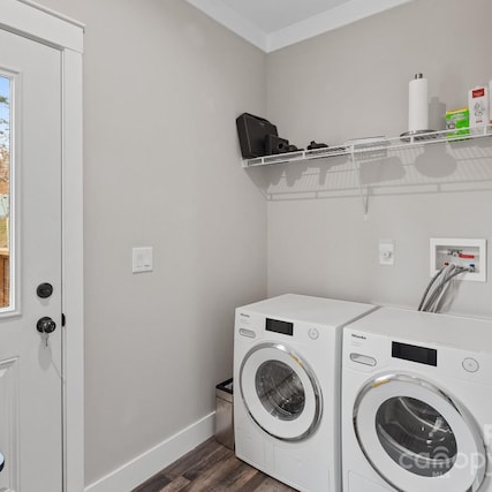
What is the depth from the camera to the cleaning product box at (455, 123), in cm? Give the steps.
Edge pixels: (457, 108), (457, 135)
True size across the view ~ 13.2 cm
Size in the image = 135 - 108 = 27 px
Focal length ~ 370 px
Distance = focal length * true size / size in the image = 370 * 13.2 / 27 = 180.9 cm
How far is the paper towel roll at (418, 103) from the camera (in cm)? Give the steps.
Edge pixels: (418, 73), (418, 132)
True size across the view ~ 29.4 cm
Size in the image = 132 - 73 = 59 px
Distance = focal length * true size / size in the image = 370 * 29.4 / 59 = 184.4 cm
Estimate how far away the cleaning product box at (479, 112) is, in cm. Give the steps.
Edge pixels: (478, 86), (478, 133)
True size across the view ~ 22.0 cm
Size in the image = 133 - 86 = 47 px
Distance = focal length * true size / size in the image = 370 * 22.0 / 47 = 173.2 cm
